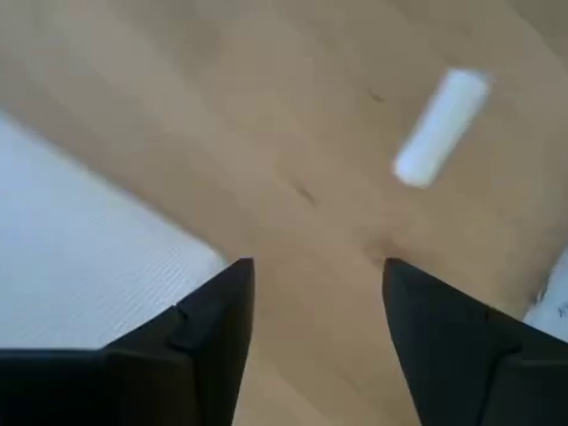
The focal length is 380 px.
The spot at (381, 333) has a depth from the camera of 34 centimetres.
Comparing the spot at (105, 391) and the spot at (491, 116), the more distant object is the spot at (491, 116).
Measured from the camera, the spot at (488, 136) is 28 centimetres away.
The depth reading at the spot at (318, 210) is 32 centimetres.
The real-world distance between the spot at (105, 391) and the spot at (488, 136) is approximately 31 centimetres.
